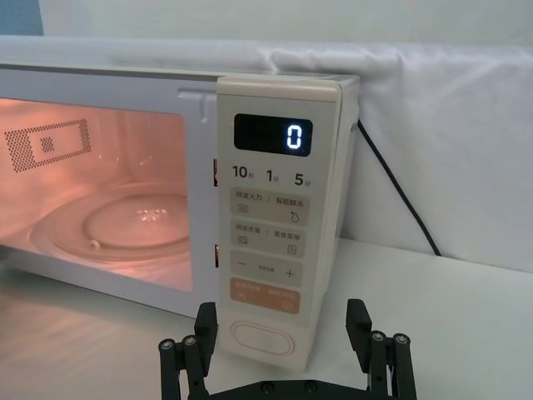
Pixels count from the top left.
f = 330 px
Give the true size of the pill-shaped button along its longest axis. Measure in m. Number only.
0.06
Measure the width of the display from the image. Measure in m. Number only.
0.02
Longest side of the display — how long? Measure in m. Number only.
0.05
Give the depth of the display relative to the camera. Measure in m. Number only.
0.22
